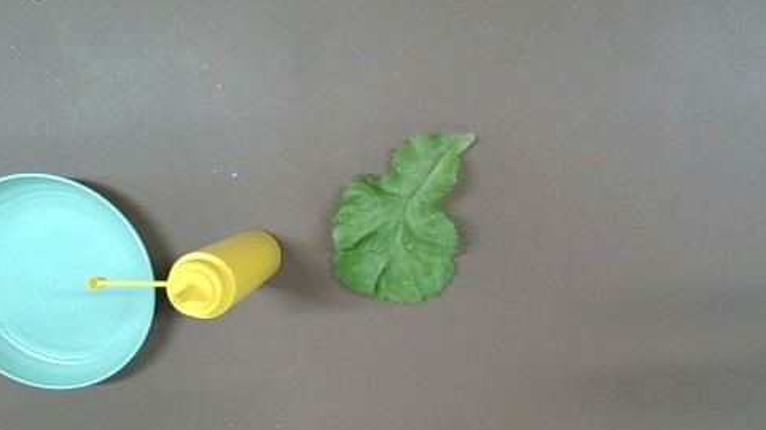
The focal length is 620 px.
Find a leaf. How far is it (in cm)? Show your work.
Pixel: (394, 239)
Endpoints: (386, 299), (408, 143)
Size in the image = √((408 - 386)² + (299 - 143)²) = 158 px
True size ≈ 14.1 cm
Depth = focal length · true size / size in the image = 620 · 14.1 / 158 = 55.3 cm
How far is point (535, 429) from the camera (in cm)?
59.1
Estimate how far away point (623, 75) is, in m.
0.528
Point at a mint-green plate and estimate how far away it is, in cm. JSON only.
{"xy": [23, 242], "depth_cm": 56.2}
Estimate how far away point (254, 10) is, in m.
0.524
